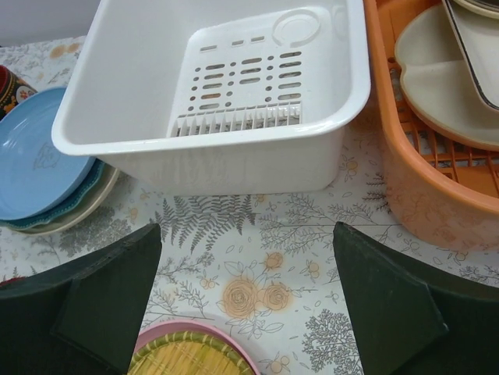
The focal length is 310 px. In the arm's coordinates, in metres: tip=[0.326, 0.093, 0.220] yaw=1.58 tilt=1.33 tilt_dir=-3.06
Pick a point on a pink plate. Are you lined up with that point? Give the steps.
Pink plate: pixel (164, 328)
Going straight down, the gripper lands at: (302, 290)
Gap right in the picture ≈ -0.144 m
Gap up in the picture ≈ -0.039 m
Picture right, in the arm's axes = (cos(yaw), sin(yaw)) = (cos(1.58), sin(1.58)) = (-0.009, 1.000)
Picture up, in the arm's axes = (-sin(yaw), cos(yaw)) = (-1.000, -0.009)
Move = gap right × picture right + gap up × picture up = -0.144 × (-0.009, 1.000) + (-0.039) × (-1.000, -0.009) = (0.040, -0.144) m
Target = tip + move = (0.326, 0.093) + (0.040, -0.144) = (0.366, -0.051) m
Distance to move = √(0.040² + (-0.144)²) = 0.149 m
Lined up (within 0.02 m)? 0.149 ≥ 0.02, so no
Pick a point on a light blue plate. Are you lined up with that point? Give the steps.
Light blue plate: pixel (40, 176)
Going straight down, the gripper lands at: (302, 290)
Gap right in the picture ≈ -0.334 m
Gap up in the picture ≈ 0.149 m
Picture right, in the arm's axes = (cos(yaw), sin(yaw)) = (cos(1.58), sin(1.58)) = (-0.009, 1.000)
Picture up, in the arm's axes = (-sin(yaw), cos(yaw)) = (-1.000, -0.009)
Move = gap right × picture right + gap up × picture up = -0.334 × (-0.009, 1.000) + 0.149 × (-1.000, -0.009) = (-0.146, -0.335) m
Target = tip + move = (0.326, 0.093) + (-0.146, -0.335) = (0.180, -0.242) m
Distance to move = √((-0.146)² + (-0.335)²) = 0.365 m
Lined up (within 0.02 m)? 0.365 ≥ 0.02, so no
